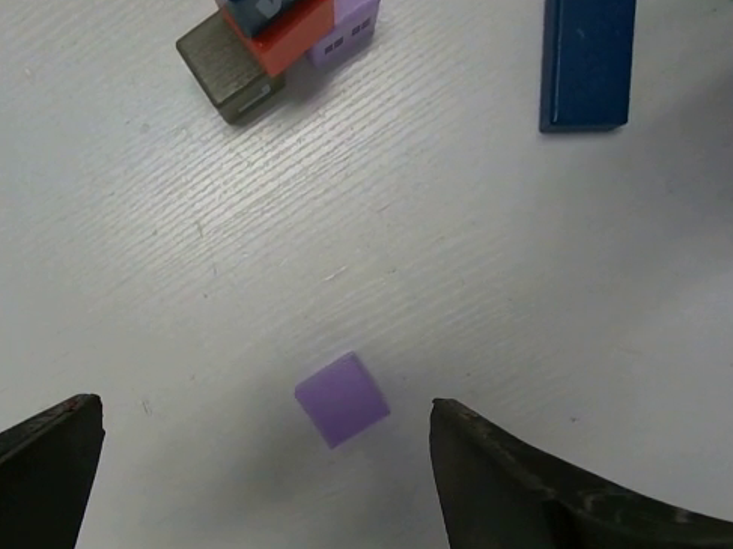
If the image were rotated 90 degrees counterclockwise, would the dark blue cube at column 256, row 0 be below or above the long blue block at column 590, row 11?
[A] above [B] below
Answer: [B]
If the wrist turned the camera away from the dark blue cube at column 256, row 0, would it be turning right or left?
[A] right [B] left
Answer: [A]
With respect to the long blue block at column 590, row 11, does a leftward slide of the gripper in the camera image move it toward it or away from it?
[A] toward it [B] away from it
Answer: [B]
